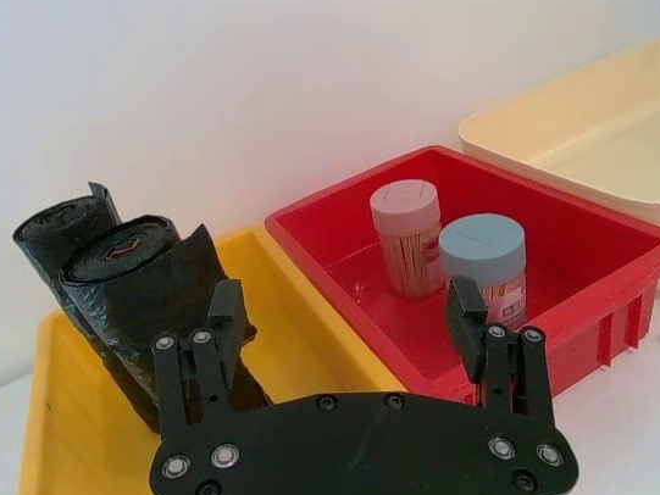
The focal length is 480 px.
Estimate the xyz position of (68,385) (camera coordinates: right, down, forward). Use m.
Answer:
(-0.195, 0.103, 0.359)

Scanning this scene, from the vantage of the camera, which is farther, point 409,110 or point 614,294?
point 409,110

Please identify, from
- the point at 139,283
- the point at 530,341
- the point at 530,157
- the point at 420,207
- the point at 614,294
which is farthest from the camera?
the point at 530,157

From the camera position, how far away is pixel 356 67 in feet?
1.58

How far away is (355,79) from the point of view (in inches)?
19.08

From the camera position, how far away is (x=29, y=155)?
394 mm

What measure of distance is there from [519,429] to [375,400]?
0.111ft

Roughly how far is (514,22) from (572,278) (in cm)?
33.3

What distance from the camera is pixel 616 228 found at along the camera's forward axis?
12.21 inches

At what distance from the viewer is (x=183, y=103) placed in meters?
0.42

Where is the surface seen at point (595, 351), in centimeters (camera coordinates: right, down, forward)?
(16.6, 6.5, 29.4)

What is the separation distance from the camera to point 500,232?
30.5cm

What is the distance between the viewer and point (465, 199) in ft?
1.48

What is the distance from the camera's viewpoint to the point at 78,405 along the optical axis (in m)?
0.36

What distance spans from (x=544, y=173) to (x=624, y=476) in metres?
0.22

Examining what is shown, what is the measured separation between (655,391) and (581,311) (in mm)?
82

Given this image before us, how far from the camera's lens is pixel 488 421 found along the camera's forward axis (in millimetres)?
111

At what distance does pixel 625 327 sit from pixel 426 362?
5.18 inches

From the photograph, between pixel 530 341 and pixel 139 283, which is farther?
pixel 139 283

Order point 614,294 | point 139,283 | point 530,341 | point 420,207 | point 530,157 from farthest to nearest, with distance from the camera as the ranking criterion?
point 530,157 → point 420,207 → point 614,294 → point 139,283 → point 530,341

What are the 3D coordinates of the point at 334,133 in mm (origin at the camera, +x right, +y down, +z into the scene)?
(5, -118, 498)

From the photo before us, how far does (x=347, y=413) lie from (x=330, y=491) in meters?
0.02

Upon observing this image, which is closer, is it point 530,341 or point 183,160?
point 530,341
